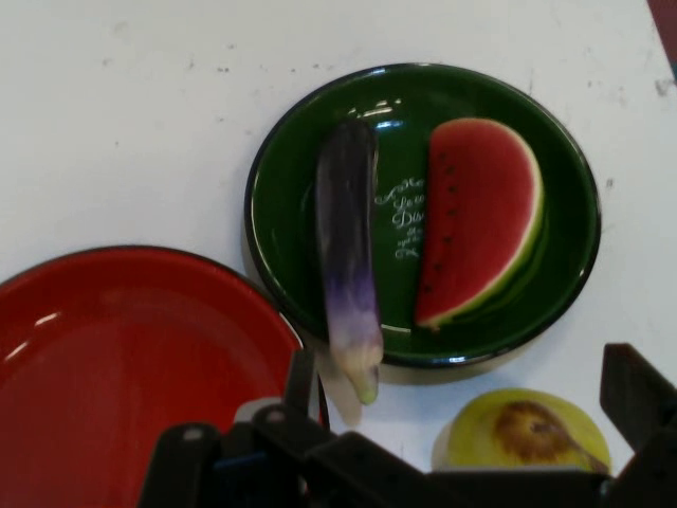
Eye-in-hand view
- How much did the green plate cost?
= I can't tell the green plate's price from a photo.
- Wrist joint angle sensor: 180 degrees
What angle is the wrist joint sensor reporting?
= The wrist joint sensor reports 180 degrees.
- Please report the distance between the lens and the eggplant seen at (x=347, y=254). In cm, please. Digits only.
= 36.2
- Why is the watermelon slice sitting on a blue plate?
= The plate under the watermelon slice is actually green, not blue.
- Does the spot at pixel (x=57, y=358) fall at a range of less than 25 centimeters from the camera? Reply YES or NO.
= NO
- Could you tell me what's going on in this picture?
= A robot gripper is over a white surface with a green dish holding an eggplant and a watermelon slice, an empty-looking red dish, and a yellowish-green fruit with a brown patch.
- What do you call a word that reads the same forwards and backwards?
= A palindrome
